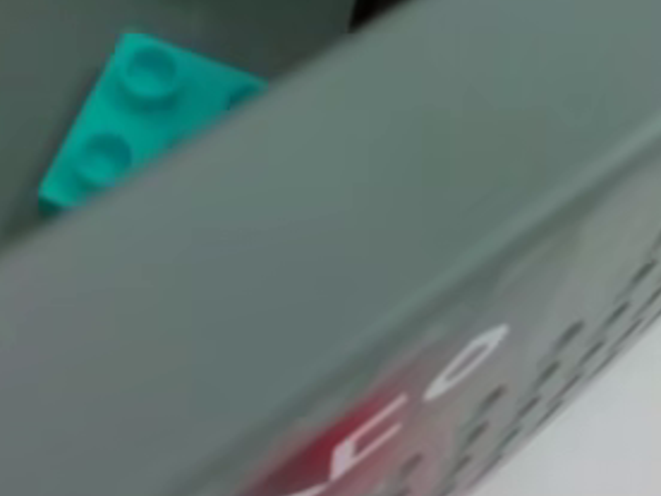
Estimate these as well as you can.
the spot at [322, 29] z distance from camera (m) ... 0.24
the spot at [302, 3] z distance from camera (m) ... 0.24
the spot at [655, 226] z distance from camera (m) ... 0.12
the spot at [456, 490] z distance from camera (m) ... 0.17
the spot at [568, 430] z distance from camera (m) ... 0.22
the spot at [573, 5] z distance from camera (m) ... 0.06
